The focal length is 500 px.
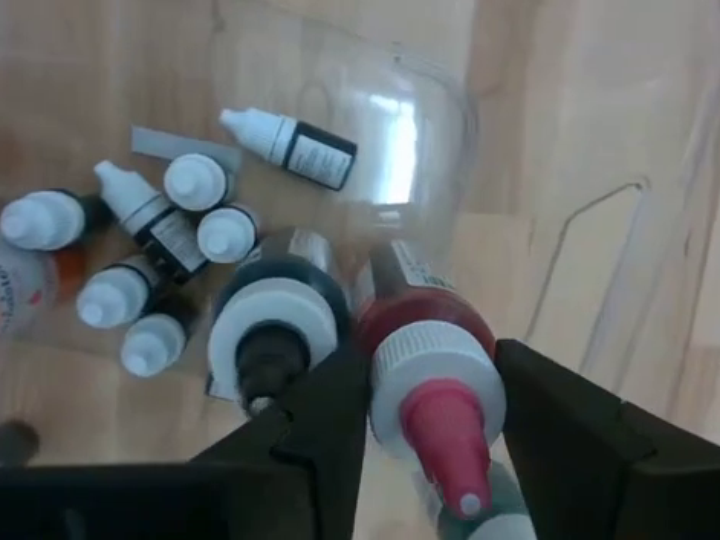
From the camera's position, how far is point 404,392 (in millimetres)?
93

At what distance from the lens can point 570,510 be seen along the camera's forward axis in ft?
0.229

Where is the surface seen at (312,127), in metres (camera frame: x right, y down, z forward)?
(-0.016, -0.050, 0.173)

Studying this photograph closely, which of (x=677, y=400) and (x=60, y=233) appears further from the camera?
(x=677, y=400)

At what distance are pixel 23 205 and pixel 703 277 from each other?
0.282m

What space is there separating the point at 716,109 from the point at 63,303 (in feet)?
0.961

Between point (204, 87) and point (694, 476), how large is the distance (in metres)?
0.189

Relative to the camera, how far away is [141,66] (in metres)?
0.183

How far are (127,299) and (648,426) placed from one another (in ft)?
0.473

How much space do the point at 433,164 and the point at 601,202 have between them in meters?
0.082

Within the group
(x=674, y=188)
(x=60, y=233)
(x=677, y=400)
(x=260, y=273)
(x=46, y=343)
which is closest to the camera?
(x=260, y=273)

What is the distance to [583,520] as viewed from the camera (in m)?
0.066

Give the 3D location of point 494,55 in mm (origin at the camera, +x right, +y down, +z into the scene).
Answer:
(55, -88, 200)

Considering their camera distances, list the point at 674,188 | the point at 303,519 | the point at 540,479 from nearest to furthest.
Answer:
the point at 303,519 → the point at 540,479 → the point at 674,188

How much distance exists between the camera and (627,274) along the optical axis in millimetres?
229

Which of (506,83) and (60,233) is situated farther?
(506,83)

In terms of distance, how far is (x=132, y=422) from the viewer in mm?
208

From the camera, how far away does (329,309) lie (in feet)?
0.371

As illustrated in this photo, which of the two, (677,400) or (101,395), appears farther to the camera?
(677,400)

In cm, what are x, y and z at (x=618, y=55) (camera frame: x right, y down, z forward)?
(11.2, -9.3, 20.8)

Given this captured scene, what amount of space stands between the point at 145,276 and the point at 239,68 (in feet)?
0.276

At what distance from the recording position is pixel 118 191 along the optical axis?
16.8 centimetres

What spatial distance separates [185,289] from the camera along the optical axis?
0.644 feet
